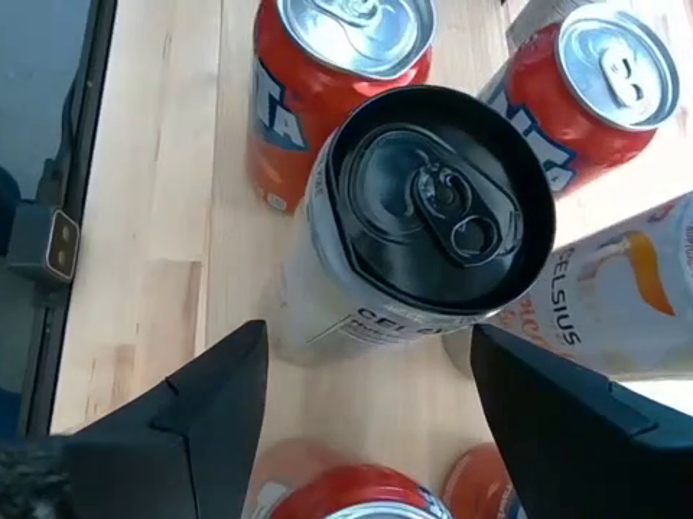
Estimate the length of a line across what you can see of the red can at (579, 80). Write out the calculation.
Real size ≈ 6.1 cm
Endpoints: (540, 29), (636, 154)
Apparent size = √((636 − 540)² + (154 − 29)²) = 158 px
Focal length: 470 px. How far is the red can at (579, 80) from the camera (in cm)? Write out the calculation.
Depth = focal length × real size ÷ apparent size = 470 × 6.1 ÷ 158 = 18.1 cm
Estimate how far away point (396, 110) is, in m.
0.10
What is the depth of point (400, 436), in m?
0.24
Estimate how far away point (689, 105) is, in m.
0.57
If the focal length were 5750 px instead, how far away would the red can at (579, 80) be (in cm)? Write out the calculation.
Depth = focal length × real size ÷ apparent size = 5750 × 6.1 ÷ 158 = 222.0 cm
